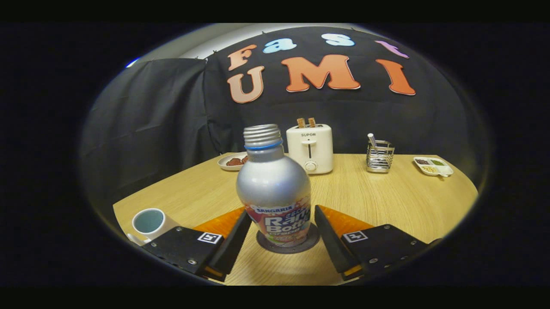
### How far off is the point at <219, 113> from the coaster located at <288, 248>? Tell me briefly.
approx 84.9 centimetres

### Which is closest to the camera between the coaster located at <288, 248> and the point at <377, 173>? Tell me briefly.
The coaster located at <288, 248>, I think.

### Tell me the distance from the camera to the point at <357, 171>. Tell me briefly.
35.9 centimetres from the camera.

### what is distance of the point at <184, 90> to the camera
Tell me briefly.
Looks like 60.5 centimetres.

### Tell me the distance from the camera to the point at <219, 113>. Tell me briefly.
Somewhere near 75.6 centimetres.

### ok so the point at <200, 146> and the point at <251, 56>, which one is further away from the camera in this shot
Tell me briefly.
The point at <200, 146> sits farther back.

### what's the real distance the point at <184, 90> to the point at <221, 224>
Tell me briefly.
Best guess: 91.7 centimetres.

